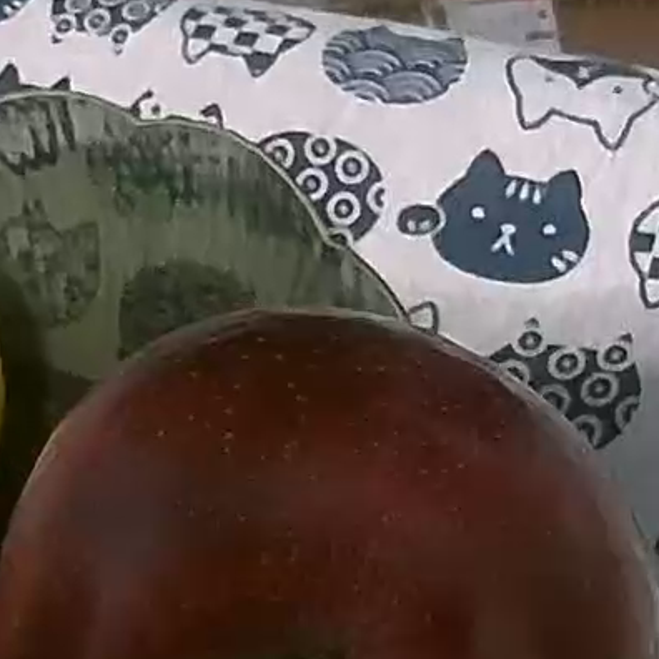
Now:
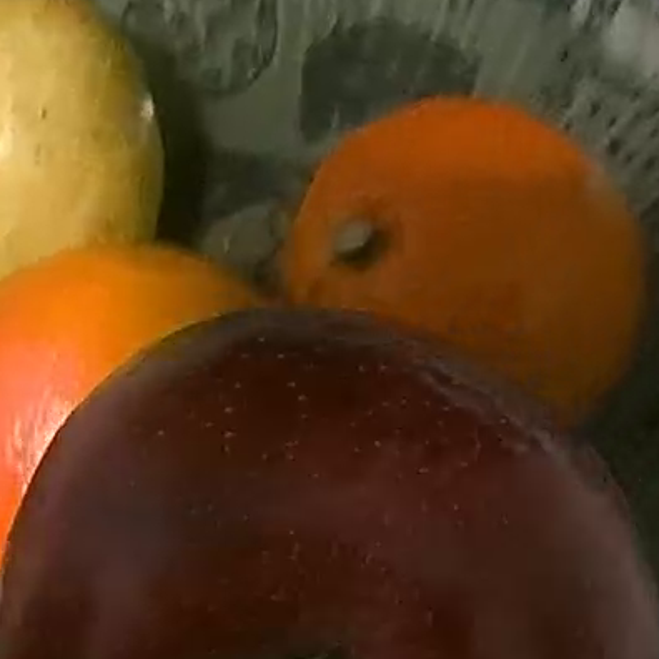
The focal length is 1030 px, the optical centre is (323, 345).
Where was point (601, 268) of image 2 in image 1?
hidden
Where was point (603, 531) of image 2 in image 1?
on the gripper
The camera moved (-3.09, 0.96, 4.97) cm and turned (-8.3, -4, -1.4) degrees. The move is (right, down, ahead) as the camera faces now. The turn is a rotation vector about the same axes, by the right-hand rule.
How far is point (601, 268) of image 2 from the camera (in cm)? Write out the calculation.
In image 1: hidden, so can't triangulate
Depth ≈ 14.9 cm
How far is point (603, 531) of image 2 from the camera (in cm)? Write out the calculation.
In image 1: it moves with the camera, so can't triangulate
Depth ≈ 9.0 cm
